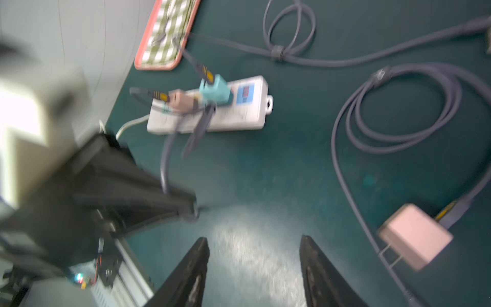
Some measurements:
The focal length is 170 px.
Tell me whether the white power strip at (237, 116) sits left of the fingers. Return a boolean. true
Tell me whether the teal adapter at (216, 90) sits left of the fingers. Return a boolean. true
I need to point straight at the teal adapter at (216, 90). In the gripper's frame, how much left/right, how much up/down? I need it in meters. To center the teal adapter at (216, 90) on the tool axis, the gripper moves 0.060 m left and 0.043 m up.
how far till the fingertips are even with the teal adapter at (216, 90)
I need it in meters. Roughly 0.229 m ahead of the tips.
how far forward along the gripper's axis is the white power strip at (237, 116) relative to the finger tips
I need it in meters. The white power strip at (237, 116) is 0.237 m ahead.
